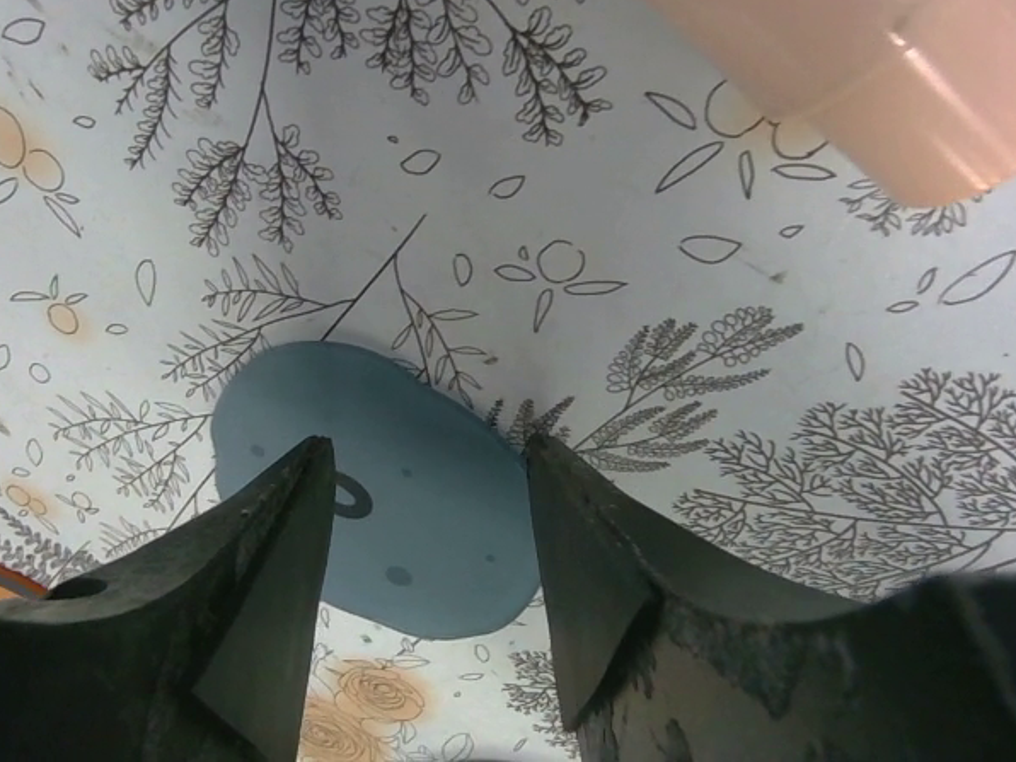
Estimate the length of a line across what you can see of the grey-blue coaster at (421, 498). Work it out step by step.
Real size ≈ 8.9 cm
Edge pixels: (247, 367), (518, 614)
Size in pixels = √((518 - 247)² + (614 - 367)²) = 367 px
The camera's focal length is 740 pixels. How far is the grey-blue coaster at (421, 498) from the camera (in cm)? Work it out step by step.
Depth = focal length · real size / size in pixels = 740 · 8.9 / 367 = 17.9 cm
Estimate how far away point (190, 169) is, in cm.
13.8
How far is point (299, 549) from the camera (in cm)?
11.3
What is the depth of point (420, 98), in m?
0.118
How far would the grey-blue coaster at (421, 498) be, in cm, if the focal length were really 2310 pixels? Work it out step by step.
Depth = focal length · real size / size in pixels = 2310 · 8.9 / 367 = 56.0 cm
